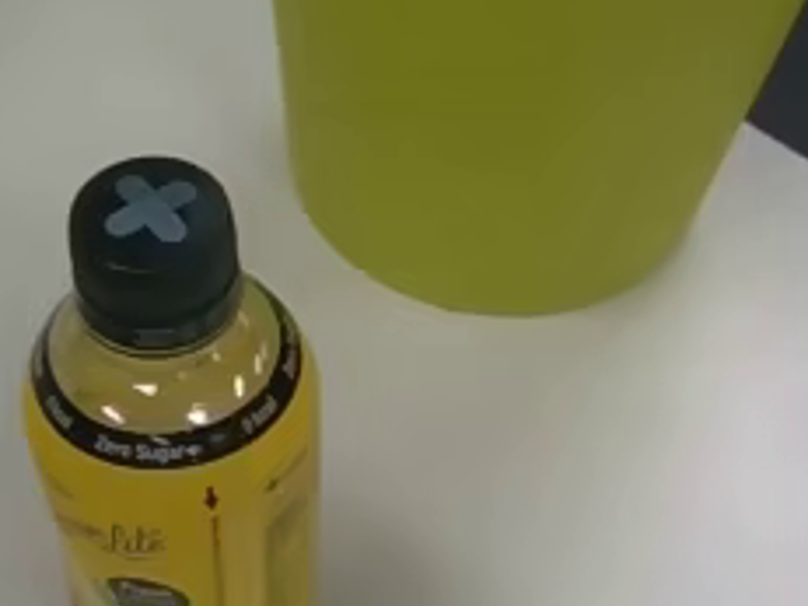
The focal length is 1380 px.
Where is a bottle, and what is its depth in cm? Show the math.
Position in the image: (173, 432)
Endpoints: (40, 467), (316, 467)
Span in pixels = 316 - 40 = 276 px
Physical span: about 5.7 cm
Distance = focal length * physical span / span in pixels = 1380 * 5.7 / 276 = 28.5 cm
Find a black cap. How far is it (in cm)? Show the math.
Position in the image: (145, 253)
Endpoints: (143, 158), (164, 349)
Span in pixels = sqrt((164 - 143)^2 + (349 - 158)^2) = 192 px
Physical span: about 3.5 cm
Distance = focal length * physical span / span in pixels = 1380 * 3.5 / 192 = 25.2 cm
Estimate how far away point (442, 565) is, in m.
0.436
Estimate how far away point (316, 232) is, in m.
0.519
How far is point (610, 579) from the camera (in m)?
0.430
